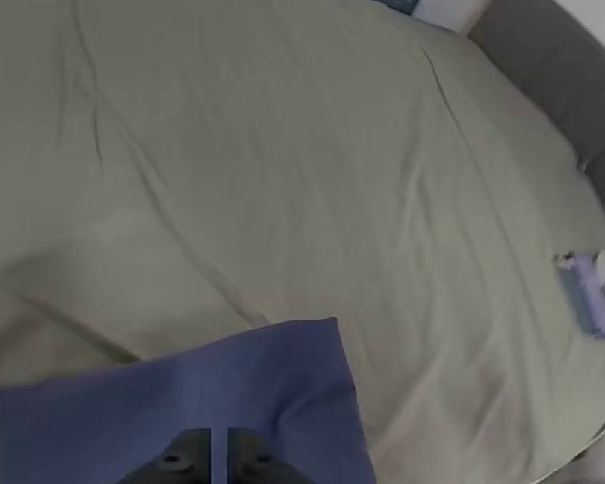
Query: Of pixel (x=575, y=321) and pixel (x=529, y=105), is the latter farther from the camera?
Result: Yep.
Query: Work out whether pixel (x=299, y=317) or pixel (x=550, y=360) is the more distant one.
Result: pixel (x=550, y=360)
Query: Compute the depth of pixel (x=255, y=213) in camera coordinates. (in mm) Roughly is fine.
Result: 376
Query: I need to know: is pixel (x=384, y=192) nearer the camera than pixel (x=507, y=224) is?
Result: Yep.
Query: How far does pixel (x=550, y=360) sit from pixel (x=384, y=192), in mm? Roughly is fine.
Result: 359
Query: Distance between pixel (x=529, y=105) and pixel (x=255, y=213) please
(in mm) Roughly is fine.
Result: 1069
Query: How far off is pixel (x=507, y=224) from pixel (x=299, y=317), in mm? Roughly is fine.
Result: 479
